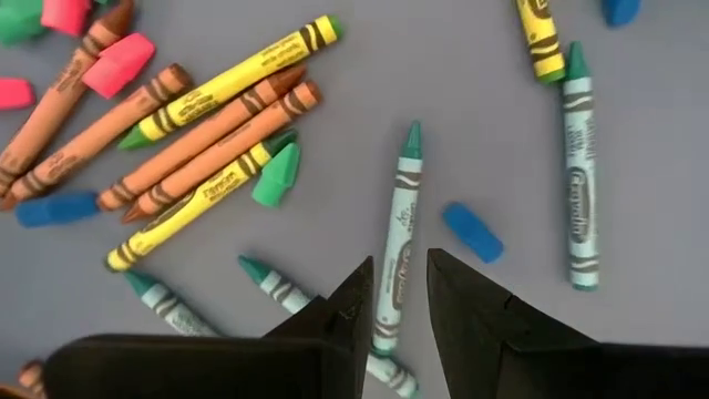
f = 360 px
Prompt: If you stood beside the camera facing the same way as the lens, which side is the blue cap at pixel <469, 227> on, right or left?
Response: Right.

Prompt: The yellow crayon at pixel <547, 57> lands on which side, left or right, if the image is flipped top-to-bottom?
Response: Right.

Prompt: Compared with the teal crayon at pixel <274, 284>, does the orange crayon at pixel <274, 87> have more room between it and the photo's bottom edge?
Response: Yes.

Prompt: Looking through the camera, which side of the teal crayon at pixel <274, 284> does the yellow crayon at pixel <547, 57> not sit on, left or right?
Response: Left.

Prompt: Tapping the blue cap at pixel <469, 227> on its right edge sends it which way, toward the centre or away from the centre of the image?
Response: Toward the centre.

